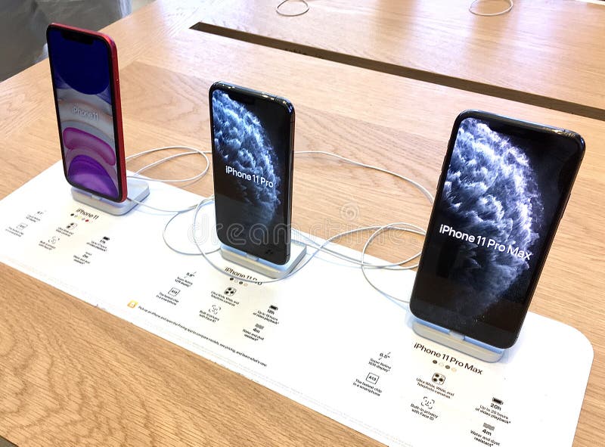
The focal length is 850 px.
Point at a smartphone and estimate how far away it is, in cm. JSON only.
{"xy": [494, 224], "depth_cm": 56.7}
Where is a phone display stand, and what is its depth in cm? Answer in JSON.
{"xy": [457, 341], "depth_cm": 60.7}
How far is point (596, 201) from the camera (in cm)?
73.4
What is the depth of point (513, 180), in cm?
55.1
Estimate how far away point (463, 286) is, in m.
0.594
